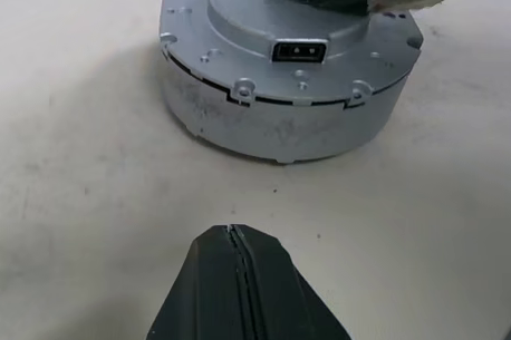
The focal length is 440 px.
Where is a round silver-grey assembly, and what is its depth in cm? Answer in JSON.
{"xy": [277, 78], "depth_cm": 13.2}
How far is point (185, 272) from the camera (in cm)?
8.1
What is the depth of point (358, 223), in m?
0.136
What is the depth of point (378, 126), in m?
0.149
